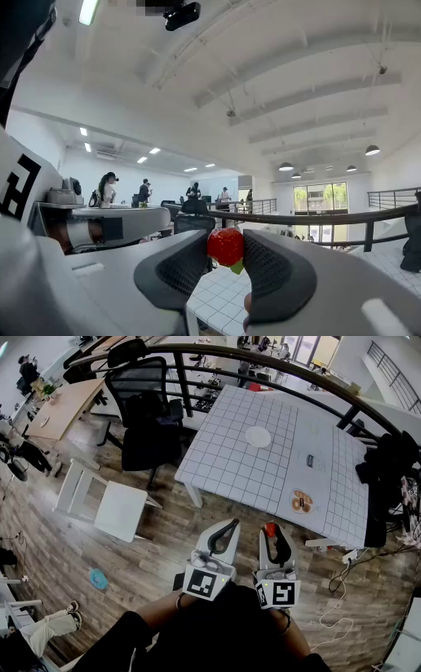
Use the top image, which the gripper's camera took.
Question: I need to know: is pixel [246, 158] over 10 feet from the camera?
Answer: yep

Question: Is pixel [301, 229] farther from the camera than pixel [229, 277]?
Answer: yep

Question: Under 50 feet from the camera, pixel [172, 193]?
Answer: yep

